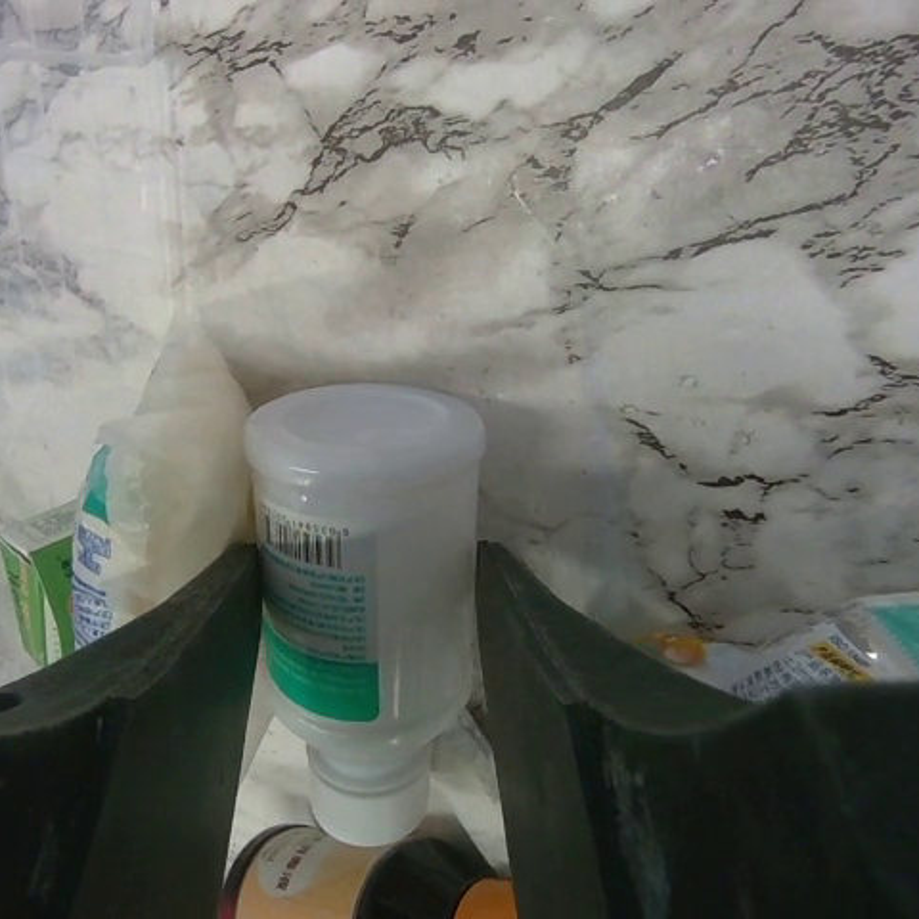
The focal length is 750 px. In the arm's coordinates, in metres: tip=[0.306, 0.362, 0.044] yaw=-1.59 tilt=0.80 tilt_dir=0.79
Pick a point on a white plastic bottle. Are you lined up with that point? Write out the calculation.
White plastic bottle: pixel (364, 573)
Spot straight below the gripper: (370, 562)
Offset right in the image ≈ 0.008 m
Offset up in the image ≈ 0.005 m
Image right, in the arm's axes = (cos(yaw), sin(yaw)) = (cos(-1.59), sin(-1.59)) = (-0.019, -1.000)
Image up, in the arm's axes = (-sin(yaw), cos(yaw)) = (1.000, -0.019)
Move = offset right × image right + offset up × image up = 0.008 × (-0.019, -1.000) + 0.005 × (1.000, -0.019) = (0.005, -0.008) m
New position = tip + move = (0.306, 0.362) + (0.005, -0.008) = (0.311, 0.354) m
Distance to move = √(0.005² + (-0.008)²) = 0.009 m
Lined up (within 0.02 m)? 0.009 < 0.02, so yes
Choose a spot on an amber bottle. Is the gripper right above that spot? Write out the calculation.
Amber bottle: pixel (339, 885)
Spot straight below the gripper: (370, 562)
Offset right in the image ≈ -0.014 m
Offset up in the image ≈ -0.097 m
Image right, in the arm's axes = (cos(yaw), sin(yaw)) = (cos(-1.59), sin(-1.59)) = (-0.019, -1.000)
Image up, in the arm's axes = (-sin(yaw), cos(yaw)) = (1.000, -0.019)
Move = offset right × image right + offset up × image up = -0.014 × (-0.019, -1.000) + (-0.097) × (1.000, -0.019) = (-0.097, 0.016) m
New position = tip + move = (0.306, 0.362) + (-0.097, 0.016) = (0.209, 0.378) m
Distance to move = √((-0.097)² + 0.016²) = 0.098 m
Lined up (within 0.02 m)? 0.098 ≥ 0.02, so no
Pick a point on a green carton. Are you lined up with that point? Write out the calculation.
Green carton: pixel (33, 573)
Spot straight below the gripper: (370, 562)
Offset right in the image ≈ -0.072 m
Offset up in the image ≈ -0.010 m
Image right, in the arm's axes = (cos(yaw), sin(yaw)) = (cos(-1.59), sin(-1.59)) = (-0.019, -1.000)
Image up, in the arm's axes = (-sin(yaw), cos(yaw)) = (1.000, -0.019)
Move = offset right × image right + offset up × image up = -0.072 × (-0.019, -1.000) + (-0.010) × (1.000, -0.019) = (-0.009, 0.072) m
New position = tip + move = (0.306, 0.362) + (-0.009, 0.072) = (0.297, 0.434) m
Distance to move = √((-0.009)² + 0.072²) = 0.073 m
Lined up (within 0.02 m)? 0.073 ≥ 0.02, so no
